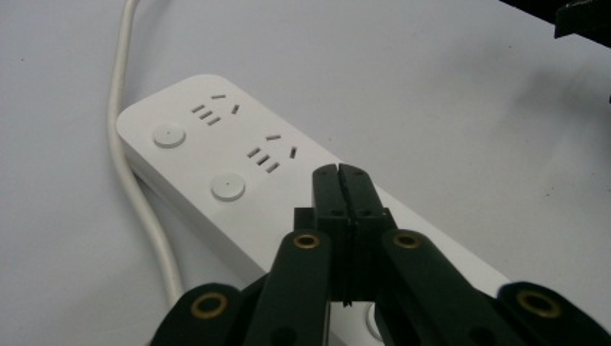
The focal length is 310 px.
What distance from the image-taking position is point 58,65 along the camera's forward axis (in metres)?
0.213

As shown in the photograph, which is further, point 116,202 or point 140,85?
point 140,85

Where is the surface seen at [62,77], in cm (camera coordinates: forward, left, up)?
(20.7, 16.2, 6.4)

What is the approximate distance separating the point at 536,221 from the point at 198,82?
219mm

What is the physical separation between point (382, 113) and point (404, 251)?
7.02 inches

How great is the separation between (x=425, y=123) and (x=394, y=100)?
0.030 meters

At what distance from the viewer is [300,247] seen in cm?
6.8

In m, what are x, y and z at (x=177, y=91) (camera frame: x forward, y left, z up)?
(0.170, 0.070, 0.045)

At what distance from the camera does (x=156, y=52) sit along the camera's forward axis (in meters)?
0.236

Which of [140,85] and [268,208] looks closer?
[268,208]

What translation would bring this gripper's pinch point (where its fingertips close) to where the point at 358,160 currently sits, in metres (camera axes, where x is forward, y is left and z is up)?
(0.087, -0.024, 0.015)

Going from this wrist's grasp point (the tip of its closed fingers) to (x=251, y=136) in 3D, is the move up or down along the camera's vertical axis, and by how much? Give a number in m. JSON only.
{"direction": "up", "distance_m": 0.026}

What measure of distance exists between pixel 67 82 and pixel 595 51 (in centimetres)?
50.0

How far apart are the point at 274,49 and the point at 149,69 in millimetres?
98

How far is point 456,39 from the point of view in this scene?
0.315 m

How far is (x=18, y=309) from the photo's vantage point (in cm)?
12.6

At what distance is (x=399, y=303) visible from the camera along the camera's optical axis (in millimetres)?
63

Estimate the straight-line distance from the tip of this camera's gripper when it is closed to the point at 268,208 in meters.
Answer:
0.035

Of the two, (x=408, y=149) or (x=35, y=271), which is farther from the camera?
(x=408, y=149)

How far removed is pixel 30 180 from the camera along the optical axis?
16.0 cm

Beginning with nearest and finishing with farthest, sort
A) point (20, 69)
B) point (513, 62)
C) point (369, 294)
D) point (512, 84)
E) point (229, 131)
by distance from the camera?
1. point (369, 294)
2. point (229, 131)
3. point (20, 69)
4. point (512, 84)
5. point (513, 62)

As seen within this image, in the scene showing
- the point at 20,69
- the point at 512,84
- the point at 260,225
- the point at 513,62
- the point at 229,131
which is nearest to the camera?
the point at 260,225

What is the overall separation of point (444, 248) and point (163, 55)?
230mm

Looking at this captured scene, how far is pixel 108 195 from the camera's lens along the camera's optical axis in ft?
0.528

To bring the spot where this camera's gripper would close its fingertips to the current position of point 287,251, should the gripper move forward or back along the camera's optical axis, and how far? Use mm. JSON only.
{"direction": "back", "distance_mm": 46}

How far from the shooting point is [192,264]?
14.7 cm

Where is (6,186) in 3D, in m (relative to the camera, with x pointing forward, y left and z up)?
(0.156, 0.151, -0.007)
